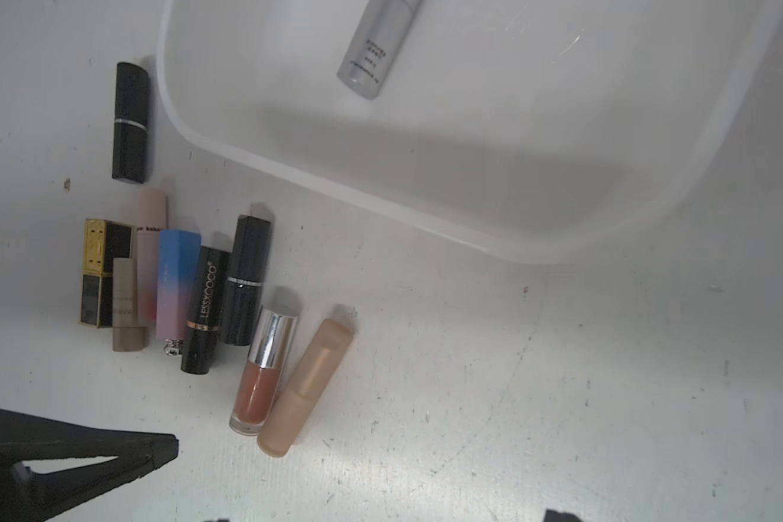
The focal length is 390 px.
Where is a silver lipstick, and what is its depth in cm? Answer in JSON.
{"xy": [391, 17], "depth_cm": 20.4}
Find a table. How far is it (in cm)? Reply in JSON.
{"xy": [562, 396], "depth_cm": 18.7}
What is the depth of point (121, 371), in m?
0.306
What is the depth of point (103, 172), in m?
0.313
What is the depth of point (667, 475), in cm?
17.2
